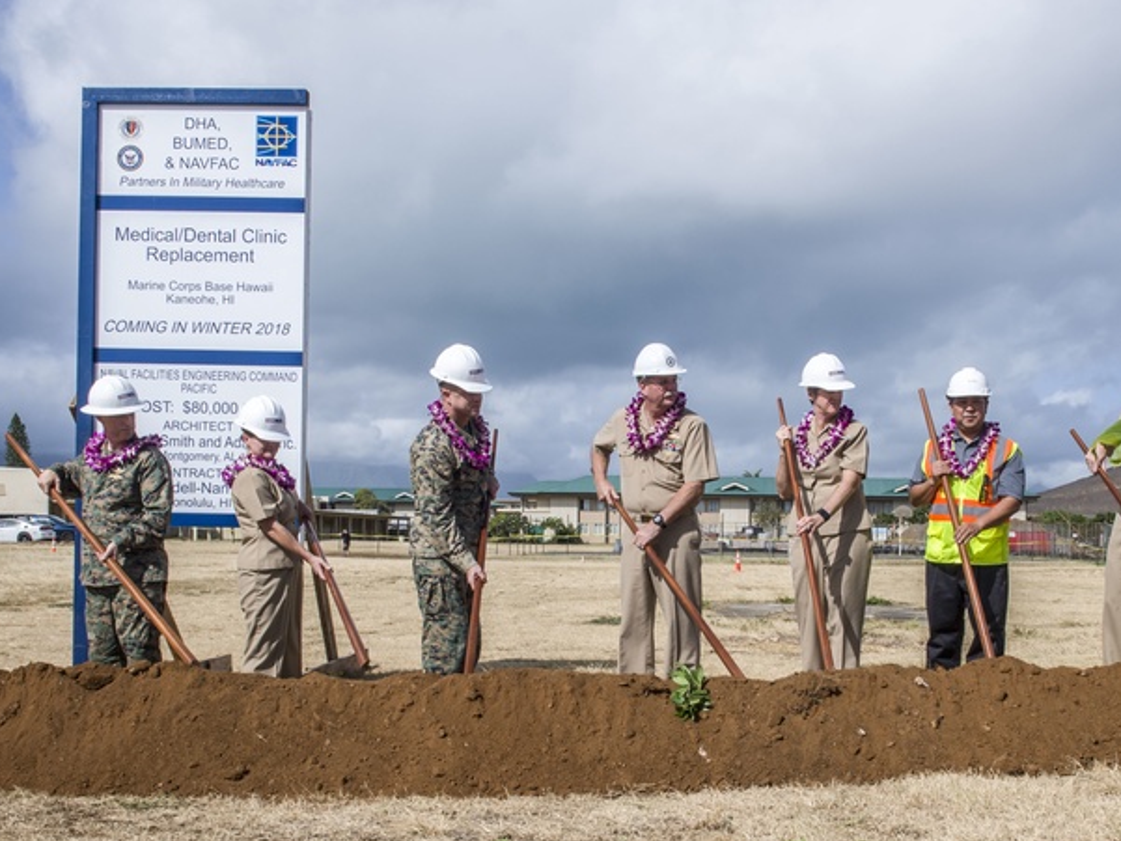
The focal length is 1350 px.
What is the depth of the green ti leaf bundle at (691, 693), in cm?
595.3
